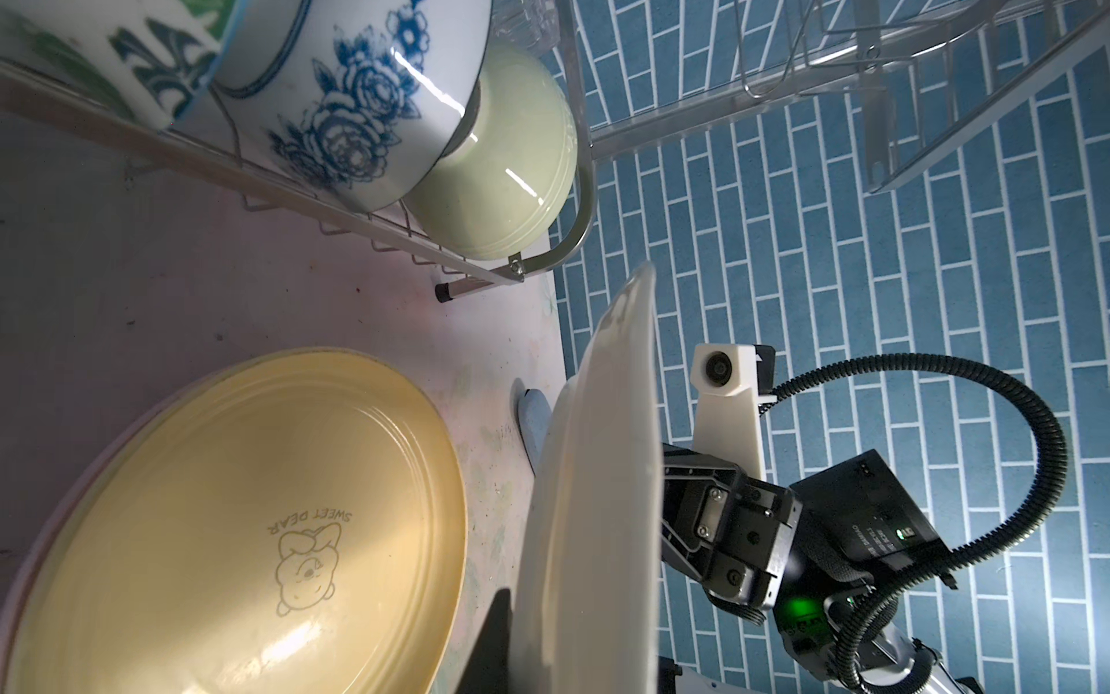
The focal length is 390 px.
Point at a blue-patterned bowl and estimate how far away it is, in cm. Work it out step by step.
Location: (344, 80)
Opposite edges: (226, 105), (465, 105)
Size in pixels = 465 - 226 = 239 px
True size ≈ 7.5 cm
Depth = focal length * true size / size in pixels = 390 * 7.5 / 239 = 12.2 cm
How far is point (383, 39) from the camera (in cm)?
10.9
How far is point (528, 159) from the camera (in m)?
0.21
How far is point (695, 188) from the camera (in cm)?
69.9
